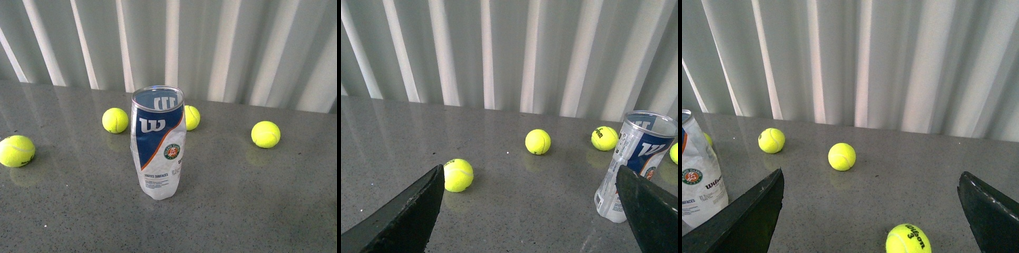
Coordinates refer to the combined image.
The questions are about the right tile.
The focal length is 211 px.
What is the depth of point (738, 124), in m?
0.70
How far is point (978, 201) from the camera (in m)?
0.09
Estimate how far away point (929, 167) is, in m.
0.54
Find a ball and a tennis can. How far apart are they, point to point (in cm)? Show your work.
Ball: at (908, 240), depth ≈ 29.5 cm
Tennis can: at (697, 179), depth ≈ 31.0 cm
Gap across the image ≈ 32.1 cm
Depth gap = 31.0 - 29.5 = 1.5 cm
Distance = sqrt(gap across the image^2 + depth gap^2) = sqrt(32.1^2 + 1.5^2) = 32.1 cm
